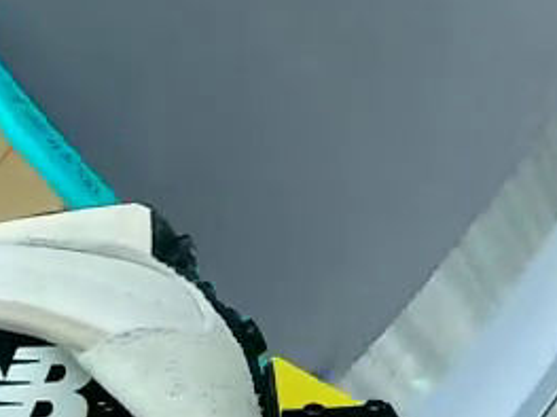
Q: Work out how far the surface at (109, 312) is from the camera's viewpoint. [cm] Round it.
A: 7 cm.
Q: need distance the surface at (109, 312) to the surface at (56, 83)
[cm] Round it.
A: 28 cm.
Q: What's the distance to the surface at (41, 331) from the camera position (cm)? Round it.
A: 7 cm.
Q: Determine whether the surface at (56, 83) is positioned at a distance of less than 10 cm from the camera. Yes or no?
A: No.
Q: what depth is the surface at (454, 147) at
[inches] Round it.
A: 17 in.
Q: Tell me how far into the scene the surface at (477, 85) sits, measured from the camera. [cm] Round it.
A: 43 cm.
